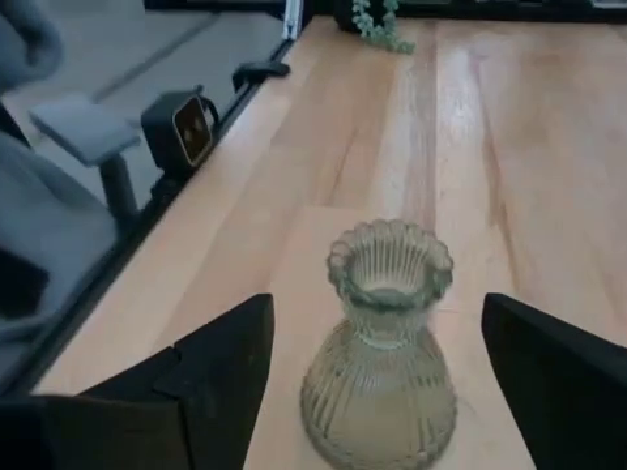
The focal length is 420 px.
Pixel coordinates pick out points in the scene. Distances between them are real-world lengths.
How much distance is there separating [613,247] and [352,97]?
294 millimetres

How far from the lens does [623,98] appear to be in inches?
16.90

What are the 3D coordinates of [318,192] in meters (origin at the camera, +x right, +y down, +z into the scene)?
(0.004, -0.033, 0.331)

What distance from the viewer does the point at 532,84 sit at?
0.466 meters

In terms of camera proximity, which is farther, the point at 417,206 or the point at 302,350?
the point at 417,206

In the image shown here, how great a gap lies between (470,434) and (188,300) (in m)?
0.168

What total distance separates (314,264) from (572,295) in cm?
15.6

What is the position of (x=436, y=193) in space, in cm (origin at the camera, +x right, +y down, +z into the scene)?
(9.5, -3.2, 32.1)

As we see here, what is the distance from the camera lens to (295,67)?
536 mm

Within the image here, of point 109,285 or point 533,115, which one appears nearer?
point 109,285

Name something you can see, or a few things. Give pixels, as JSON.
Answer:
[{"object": "holder", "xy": [375, 359]}]

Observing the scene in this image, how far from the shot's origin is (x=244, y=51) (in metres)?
0.584

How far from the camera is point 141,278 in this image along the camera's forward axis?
0.271 m

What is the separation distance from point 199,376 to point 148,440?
0.56 inches

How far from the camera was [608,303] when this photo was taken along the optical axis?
9.19 inches

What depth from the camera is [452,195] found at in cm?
31.8

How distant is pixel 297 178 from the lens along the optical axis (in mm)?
347

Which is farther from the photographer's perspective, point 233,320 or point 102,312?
point 102,312
